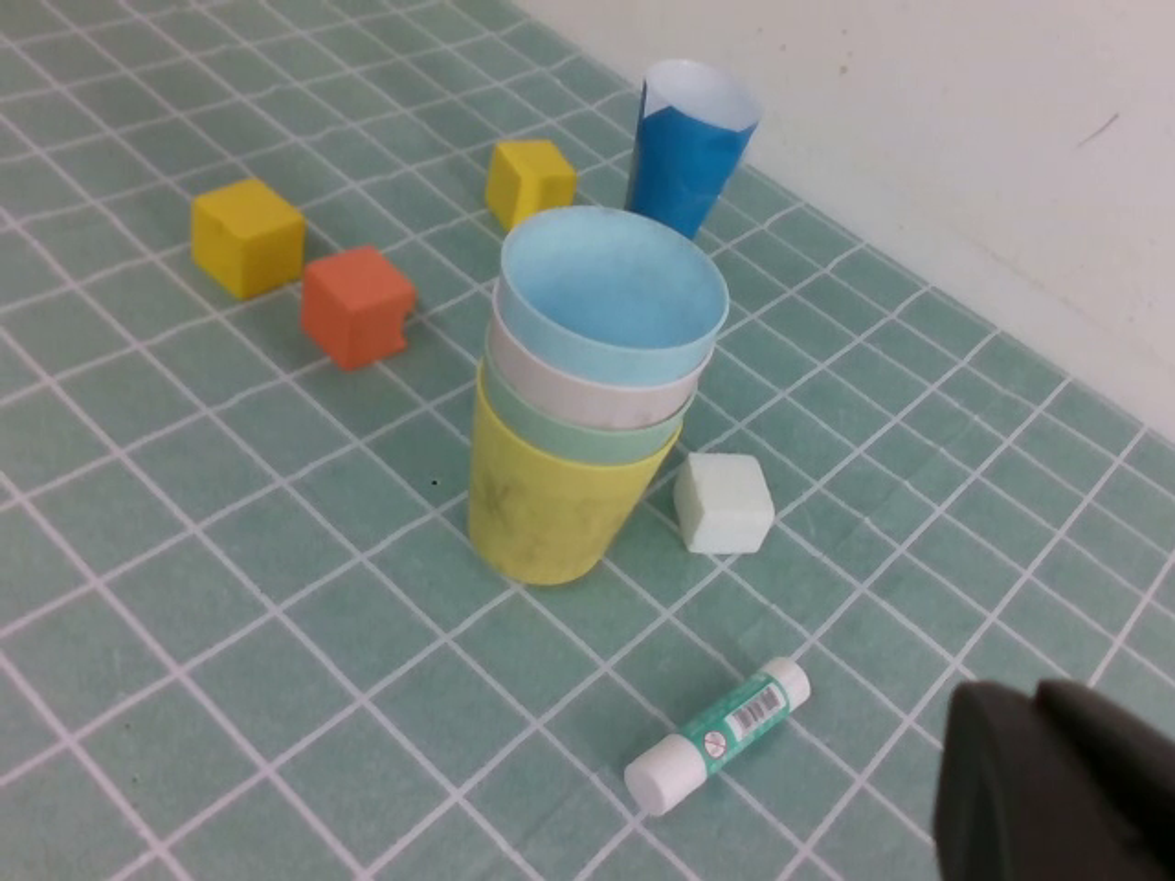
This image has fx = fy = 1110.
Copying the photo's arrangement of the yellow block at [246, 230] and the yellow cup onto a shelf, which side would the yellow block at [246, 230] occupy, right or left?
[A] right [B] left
B

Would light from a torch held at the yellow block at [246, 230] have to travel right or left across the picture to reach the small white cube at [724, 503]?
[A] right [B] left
A

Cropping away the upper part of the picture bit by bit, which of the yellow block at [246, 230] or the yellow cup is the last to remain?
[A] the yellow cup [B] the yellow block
A

